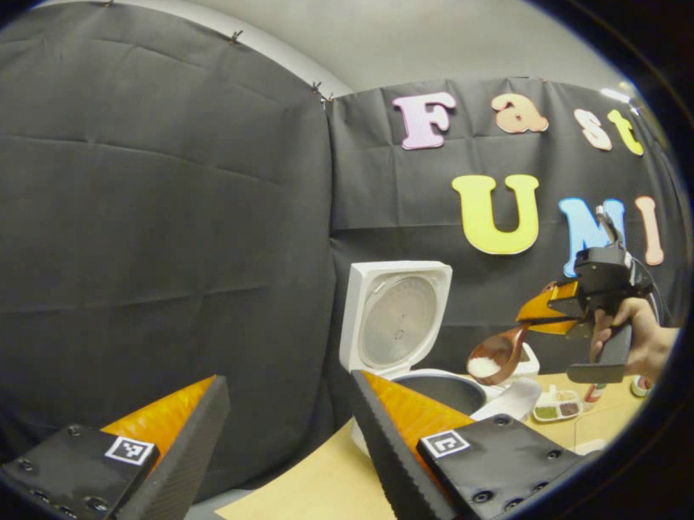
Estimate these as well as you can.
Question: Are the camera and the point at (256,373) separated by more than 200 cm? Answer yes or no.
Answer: no

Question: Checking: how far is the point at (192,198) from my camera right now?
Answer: ~24.3 in

